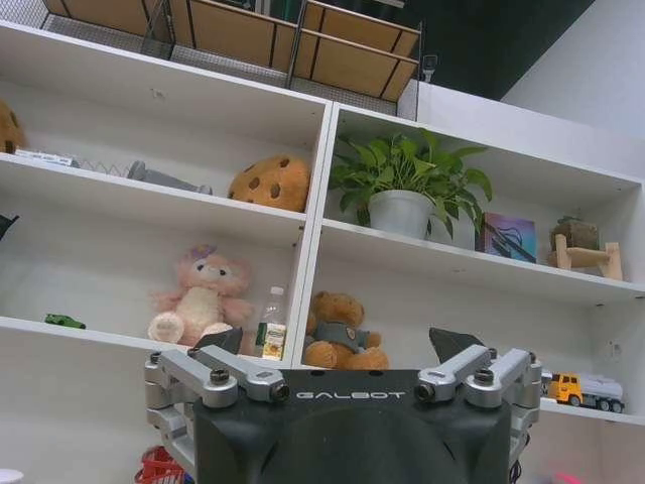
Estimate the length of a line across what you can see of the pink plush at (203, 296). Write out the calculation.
Actual size ≈ 18.9 cm
Endpoints: (176, 291), (252, 307)
Size in pixels = √((252 - 176)² + (307 - 291)²) = 78 px
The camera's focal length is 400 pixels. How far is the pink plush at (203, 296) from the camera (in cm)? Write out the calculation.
Distance from the camera = focal length × actual size / size in pixels = 400 × 18.9 / 78 = 96.9 cm
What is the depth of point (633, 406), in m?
1.07
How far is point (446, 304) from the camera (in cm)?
119.8
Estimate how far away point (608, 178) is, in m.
1.18
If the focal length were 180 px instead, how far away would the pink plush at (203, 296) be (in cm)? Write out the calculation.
Distance from the camera = focal length × actual size / size in pixels = 180 × 18.9 / 78 = 43.6 cm
